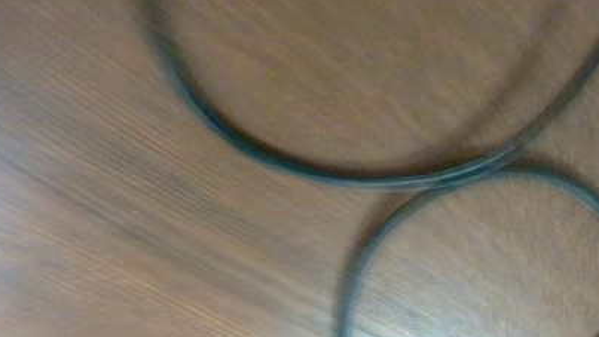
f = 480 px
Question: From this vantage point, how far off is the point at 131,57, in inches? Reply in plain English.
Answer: The camera sees the point at 131,57 at a depth of 8.1 inches.

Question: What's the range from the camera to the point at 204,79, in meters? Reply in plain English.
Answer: Looking through the camera, the point at 204,79 is about 0.209 meters away.

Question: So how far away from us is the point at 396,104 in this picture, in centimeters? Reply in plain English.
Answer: In this image, the depth of the point at 396,104 is roughly 21.3 centimeters.

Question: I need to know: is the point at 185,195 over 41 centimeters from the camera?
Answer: No.

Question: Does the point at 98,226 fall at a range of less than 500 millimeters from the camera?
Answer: Yes.

